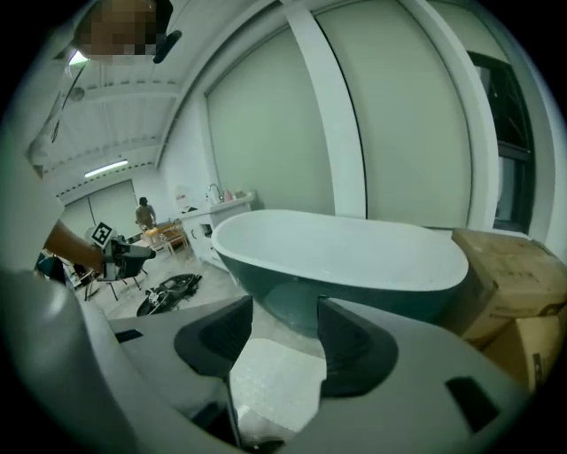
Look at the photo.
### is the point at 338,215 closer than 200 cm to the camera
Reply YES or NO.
YES

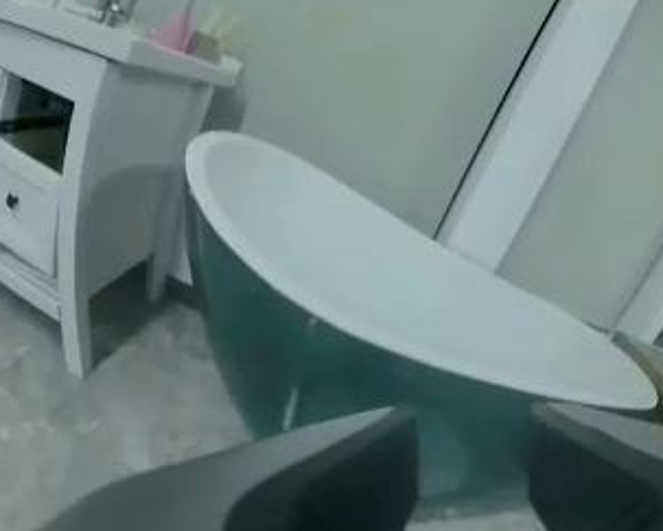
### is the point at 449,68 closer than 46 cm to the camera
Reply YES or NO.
NO

